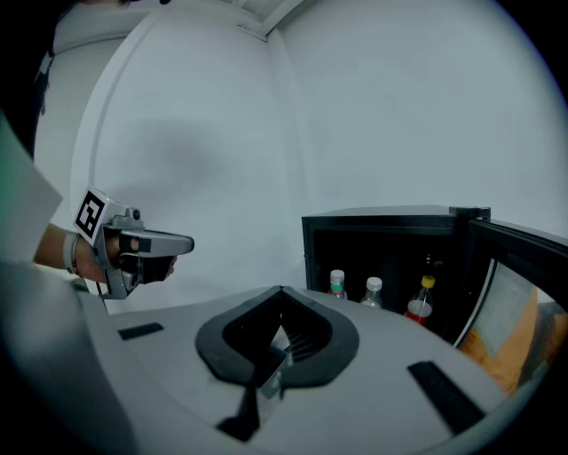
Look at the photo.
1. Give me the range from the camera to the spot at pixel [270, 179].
Estimated at 28.1 inches.
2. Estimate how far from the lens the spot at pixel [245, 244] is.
That's 24.5 inches.
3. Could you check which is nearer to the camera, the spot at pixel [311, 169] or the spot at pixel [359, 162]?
The spot at pixel [359, 162], I think.
